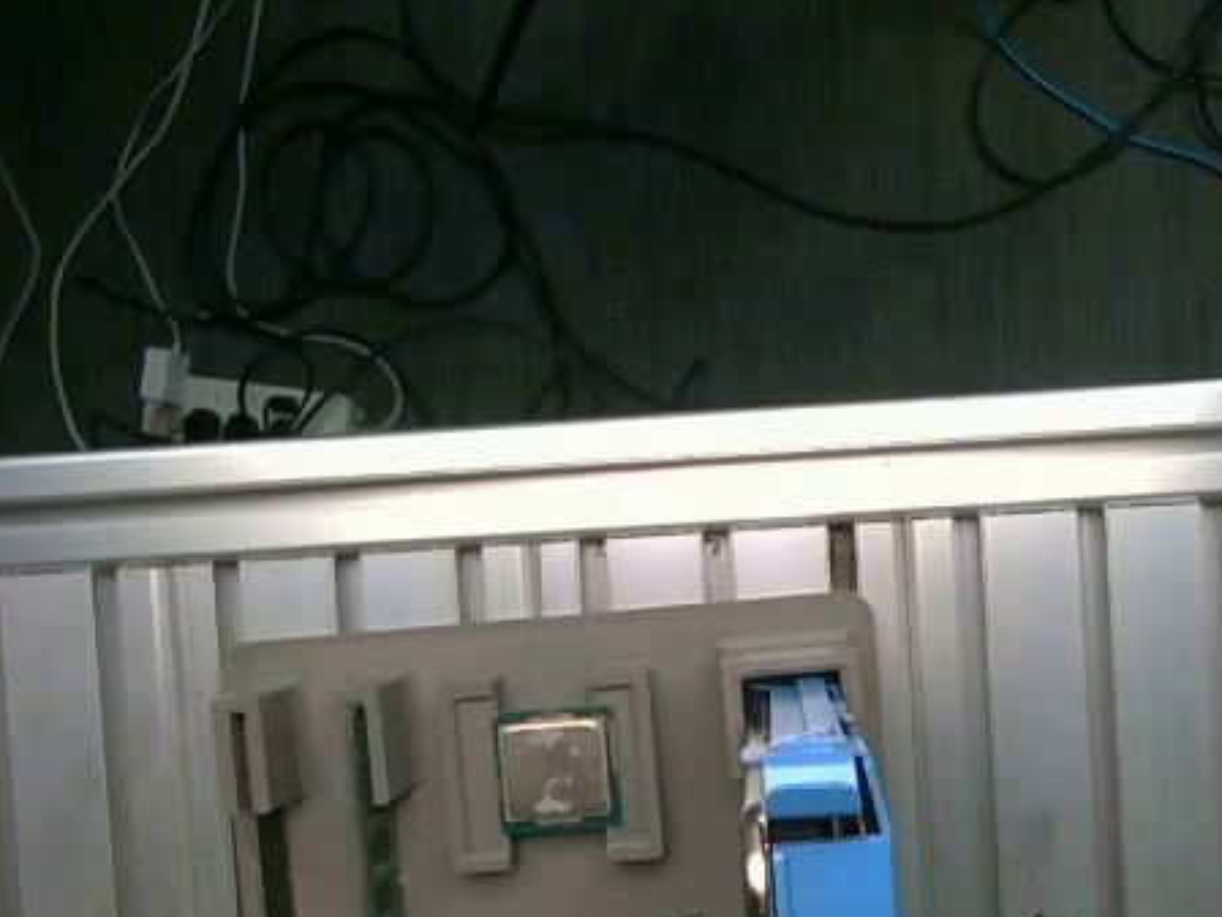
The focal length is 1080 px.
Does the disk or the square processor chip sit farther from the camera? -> The square processor chip
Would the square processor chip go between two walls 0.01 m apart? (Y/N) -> N
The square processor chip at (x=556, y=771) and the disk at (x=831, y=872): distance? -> ~0.159 m
